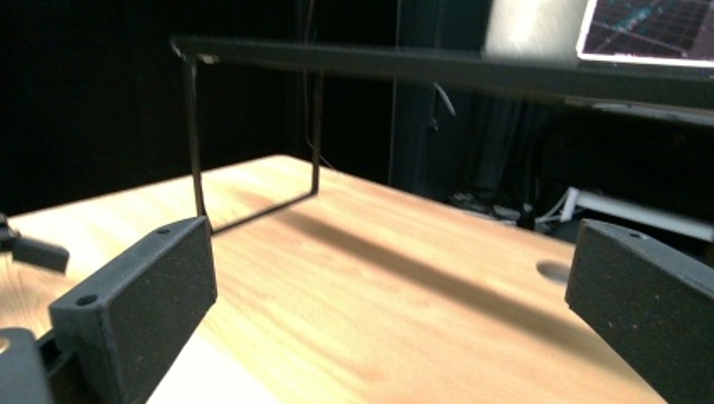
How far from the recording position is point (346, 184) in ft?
1.517

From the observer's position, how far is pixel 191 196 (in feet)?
1.321

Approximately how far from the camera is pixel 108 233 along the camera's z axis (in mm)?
317

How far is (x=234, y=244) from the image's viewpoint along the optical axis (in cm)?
30.5

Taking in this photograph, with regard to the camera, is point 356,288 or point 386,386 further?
point 356,288

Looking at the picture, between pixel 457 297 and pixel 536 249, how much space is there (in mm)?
121

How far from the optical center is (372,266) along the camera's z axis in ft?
0.941

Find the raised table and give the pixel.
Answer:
(335,61)

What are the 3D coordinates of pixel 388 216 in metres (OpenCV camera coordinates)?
(0.033, 0.015, 0.378)

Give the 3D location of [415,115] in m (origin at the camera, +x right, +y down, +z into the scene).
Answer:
(0.196, -0.288, 1.220)

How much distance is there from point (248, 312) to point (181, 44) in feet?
0.798

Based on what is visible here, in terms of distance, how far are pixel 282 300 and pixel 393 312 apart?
0.239ft

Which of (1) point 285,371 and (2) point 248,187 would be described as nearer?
(1) point 285,371

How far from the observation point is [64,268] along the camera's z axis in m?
0.242

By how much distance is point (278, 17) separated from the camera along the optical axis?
1339 mm

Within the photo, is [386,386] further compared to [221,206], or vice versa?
[221,206]

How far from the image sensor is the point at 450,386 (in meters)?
0.185

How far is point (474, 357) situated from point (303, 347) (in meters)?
0.095
